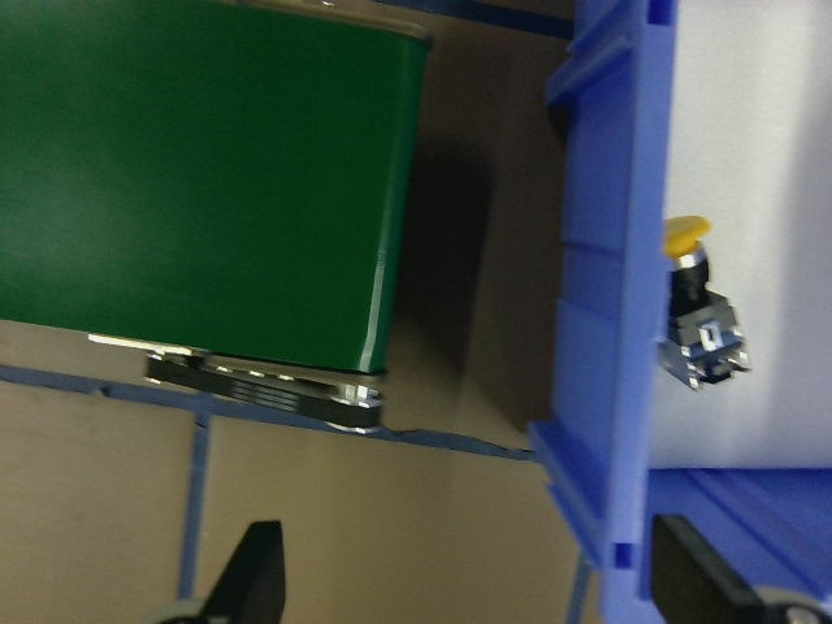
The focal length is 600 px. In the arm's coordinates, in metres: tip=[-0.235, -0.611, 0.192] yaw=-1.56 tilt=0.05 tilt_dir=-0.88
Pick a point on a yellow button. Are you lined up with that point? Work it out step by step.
Yellow button: pixel (683, 230)
Where the gripper would land: (428, 384)
Error right in the image ≈ 0.122 m
Error up in the image ≈ 0.084 m
Image right, in the arm's axes = (cos(yaw), sin(yaw)) = (cos(-1.56), sin(-1.56)) = (0.011, -1.000)
Image up, in the arm's axes = (-sin(yaw), cos(yaw)) = (1.000, 0.011)
Move = error right × image right + error up × image up = 0.122 × (0.011, -1.000) + 0.084 × (1.000, 0.011) = (0.085, -0.121) m
Goal = tip + move = (-0.235, -0.611) + (0.085, -0.121) = (-0.150, -0.732) m
Distance to move = √(0.085² + (-0.121)²) = 0.148 m
Lined up (within 0.02 m)? 0.148 ≥ 0.02, so no
